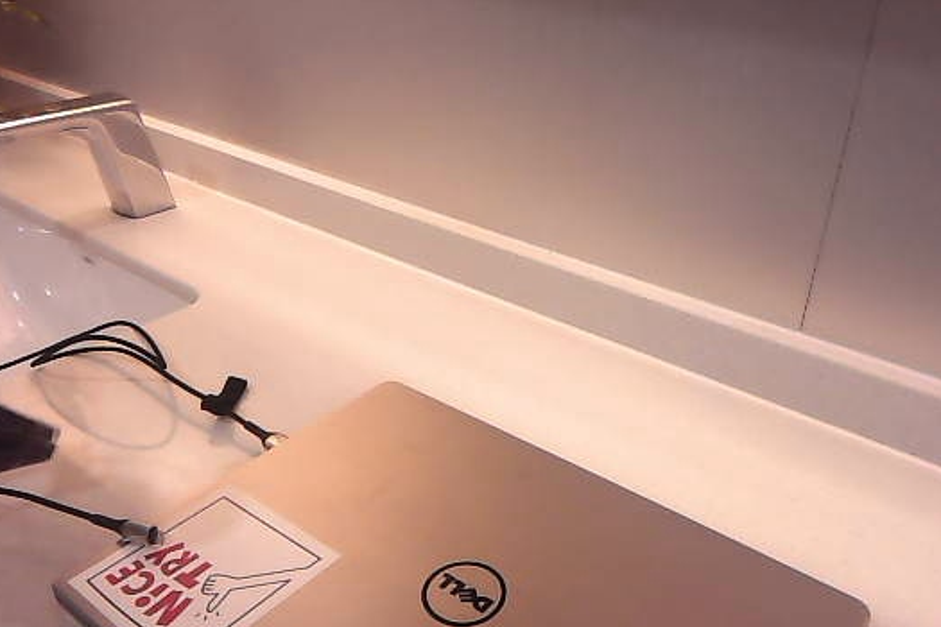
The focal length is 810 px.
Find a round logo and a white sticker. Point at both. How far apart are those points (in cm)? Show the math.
Round logo: pixel (463, 593), depth ≈ 39.0 cm
White sticker: pixel (232, 561), depth ≈ 40.2 cm
Offset in the image plane ≈ 11.5 cm
Depth offset = 40.2 − 39.0 = 1.2 cm
Distance = √(offset in the image plane² + depth offset²) = √(11.5² + 1.2²) = 11.6 cm
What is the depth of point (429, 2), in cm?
62.6
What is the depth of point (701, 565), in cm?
41.3
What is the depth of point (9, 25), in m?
1.04
